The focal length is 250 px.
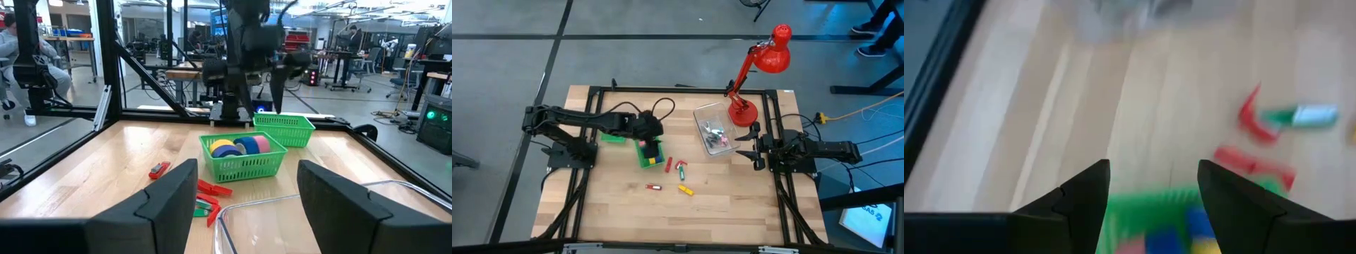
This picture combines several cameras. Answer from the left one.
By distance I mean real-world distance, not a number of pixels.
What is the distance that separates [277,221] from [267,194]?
69 millimetres

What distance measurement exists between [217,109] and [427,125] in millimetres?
3250

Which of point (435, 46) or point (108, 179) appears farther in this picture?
point (435, 46)

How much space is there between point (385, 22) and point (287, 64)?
512.6 cm

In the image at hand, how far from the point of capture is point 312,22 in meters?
4.468

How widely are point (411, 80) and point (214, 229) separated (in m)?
5.073

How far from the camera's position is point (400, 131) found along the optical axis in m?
3.318

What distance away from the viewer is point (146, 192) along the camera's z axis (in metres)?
0.072

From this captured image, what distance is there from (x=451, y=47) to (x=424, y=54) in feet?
0.911

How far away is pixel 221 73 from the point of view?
415 millimetres

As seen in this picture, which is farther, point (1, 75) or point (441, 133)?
point (1, 75)

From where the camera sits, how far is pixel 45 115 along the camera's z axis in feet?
2.527

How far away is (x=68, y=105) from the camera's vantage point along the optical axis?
797 millimetres

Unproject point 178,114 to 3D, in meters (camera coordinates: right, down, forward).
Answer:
(-0.150, -0.040, 0.775)

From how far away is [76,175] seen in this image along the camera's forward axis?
0.452 m

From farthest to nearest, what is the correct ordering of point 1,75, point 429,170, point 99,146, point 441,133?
point 1,75 > point 441,133 > point 429,170 > point 99,146

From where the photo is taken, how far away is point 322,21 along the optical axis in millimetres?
4465

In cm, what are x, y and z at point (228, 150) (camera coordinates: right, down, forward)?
(0.4, 4.3, 43.8)

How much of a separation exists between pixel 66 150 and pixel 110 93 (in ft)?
0.803

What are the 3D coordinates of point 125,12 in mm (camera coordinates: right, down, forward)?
(-1585, -1801, 3869)

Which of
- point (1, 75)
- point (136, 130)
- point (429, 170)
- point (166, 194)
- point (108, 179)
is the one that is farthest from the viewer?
point (1, 75)

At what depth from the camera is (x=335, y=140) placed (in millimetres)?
674

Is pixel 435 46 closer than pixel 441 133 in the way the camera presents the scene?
No
